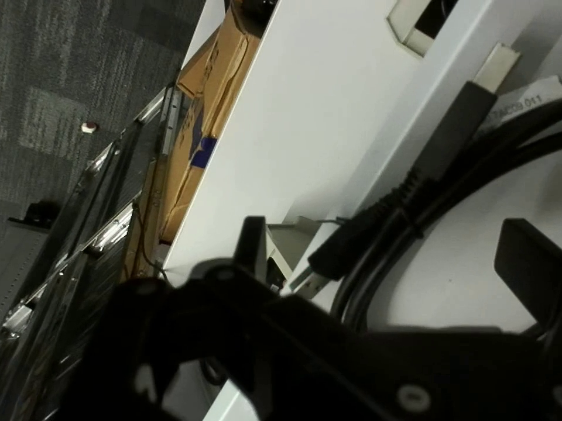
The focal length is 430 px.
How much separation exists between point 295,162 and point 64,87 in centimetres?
141.0

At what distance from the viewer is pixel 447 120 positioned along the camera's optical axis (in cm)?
13.6

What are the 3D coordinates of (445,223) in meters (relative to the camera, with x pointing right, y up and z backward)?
(0.071, -0.005, -0.182)

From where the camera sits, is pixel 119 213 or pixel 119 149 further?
pixel 119 149

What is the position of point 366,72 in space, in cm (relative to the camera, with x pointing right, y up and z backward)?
(9.7, 15.6, -48.3)

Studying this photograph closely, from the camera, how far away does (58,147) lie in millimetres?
1731

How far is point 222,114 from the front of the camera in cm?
60.6

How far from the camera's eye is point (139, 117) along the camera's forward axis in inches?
57.89

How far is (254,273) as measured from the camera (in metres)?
0.13

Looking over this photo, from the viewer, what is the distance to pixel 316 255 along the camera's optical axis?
0.546 ft

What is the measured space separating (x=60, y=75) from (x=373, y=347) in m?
1.80

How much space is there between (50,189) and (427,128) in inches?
76.27

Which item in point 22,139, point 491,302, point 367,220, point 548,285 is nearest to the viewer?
point 548,285

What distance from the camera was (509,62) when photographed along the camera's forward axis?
126mm

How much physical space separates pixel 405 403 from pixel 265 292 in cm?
4.7

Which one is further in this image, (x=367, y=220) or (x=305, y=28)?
(x=305, y=28)

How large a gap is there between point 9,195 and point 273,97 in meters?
1.72

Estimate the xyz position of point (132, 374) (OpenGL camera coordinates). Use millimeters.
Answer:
(-27, -30, -81)

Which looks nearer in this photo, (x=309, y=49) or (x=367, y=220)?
(x=367, y=220)

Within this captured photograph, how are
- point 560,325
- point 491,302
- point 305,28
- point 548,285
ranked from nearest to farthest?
1. point 560,325
2. point 548,285
3. point 491,302
4. point 305,28

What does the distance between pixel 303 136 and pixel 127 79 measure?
4.339 ft

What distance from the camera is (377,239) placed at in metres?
0.16

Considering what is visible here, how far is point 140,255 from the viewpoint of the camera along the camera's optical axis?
24.93 inches
